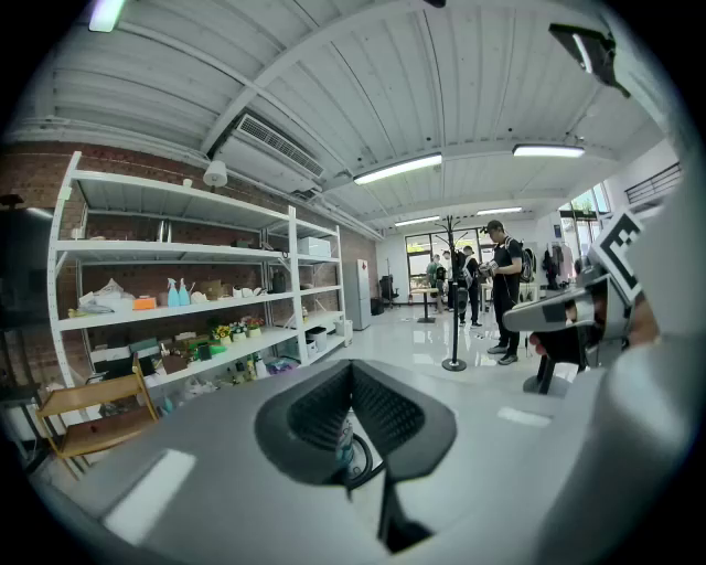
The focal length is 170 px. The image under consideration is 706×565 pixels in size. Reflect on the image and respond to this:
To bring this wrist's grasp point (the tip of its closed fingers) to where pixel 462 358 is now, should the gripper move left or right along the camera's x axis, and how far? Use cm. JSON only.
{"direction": "right", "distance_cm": 139.4}

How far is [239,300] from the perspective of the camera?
1.175 metres

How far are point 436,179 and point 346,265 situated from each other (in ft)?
7.992

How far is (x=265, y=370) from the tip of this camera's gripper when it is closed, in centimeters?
175.2

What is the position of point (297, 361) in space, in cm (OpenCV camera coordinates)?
(-63.3, 90.6, 186.9)

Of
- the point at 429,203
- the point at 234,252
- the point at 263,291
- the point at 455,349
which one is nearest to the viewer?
the point at 234,252

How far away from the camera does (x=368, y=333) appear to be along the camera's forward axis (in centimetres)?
316.9

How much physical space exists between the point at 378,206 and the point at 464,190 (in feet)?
6.653

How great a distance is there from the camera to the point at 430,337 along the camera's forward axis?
2.604 m

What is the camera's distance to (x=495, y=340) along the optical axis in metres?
1.980

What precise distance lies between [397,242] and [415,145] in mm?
4037

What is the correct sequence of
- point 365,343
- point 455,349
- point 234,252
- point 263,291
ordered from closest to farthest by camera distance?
point 234,252 → point 263,291 → point 455,349 → point 365,343

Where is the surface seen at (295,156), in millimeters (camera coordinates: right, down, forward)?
(-634, -1519, 1598)

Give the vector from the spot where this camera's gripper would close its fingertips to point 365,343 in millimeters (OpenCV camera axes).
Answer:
(257, 899, 2570)

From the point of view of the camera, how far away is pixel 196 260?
128.2cm

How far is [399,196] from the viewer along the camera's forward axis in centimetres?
336.2

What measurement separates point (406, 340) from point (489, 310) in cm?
277.4

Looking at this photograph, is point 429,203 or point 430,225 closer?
point 429,203

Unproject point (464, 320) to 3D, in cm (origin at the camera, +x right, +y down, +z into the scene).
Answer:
(249.3, 73.8, 315.8)

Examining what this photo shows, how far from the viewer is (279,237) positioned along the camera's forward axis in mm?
2253

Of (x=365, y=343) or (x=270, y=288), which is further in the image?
(x=365, y=343)

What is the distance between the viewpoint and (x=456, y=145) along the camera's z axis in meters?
1.581

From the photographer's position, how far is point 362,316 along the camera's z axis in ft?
11.018

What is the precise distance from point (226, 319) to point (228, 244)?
2.765 ft

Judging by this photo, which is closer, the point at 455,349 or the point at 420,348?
the point at 455,349

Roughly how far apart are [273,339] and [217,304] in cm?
61.6

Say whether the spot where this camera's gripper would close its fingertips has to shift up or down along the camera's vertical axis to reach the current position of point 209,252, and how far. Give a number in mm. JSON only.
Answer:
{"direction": "up", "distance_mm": 297}
